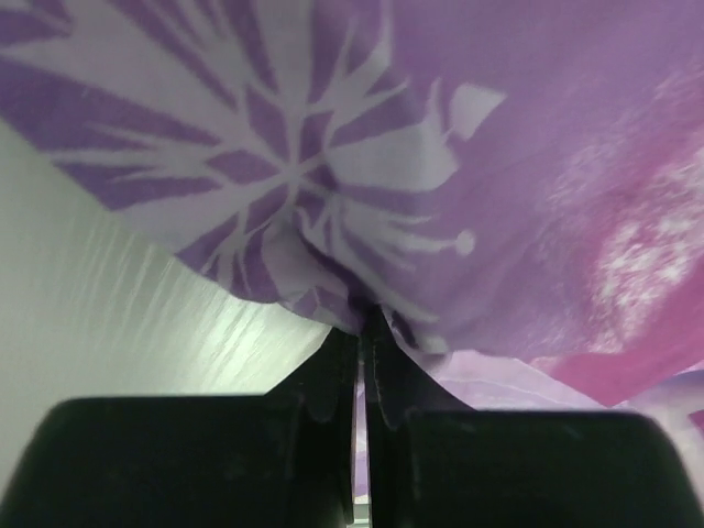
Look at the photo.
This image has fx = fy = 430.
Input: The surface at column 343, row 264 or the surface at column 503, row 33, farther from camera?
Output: surface at column 343, row 264
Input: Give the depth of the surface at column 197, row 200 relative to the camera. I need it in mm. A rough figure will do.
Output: 100
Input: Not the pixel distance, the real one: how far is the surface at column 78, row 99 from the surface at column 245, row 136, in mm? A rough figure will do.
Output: 32
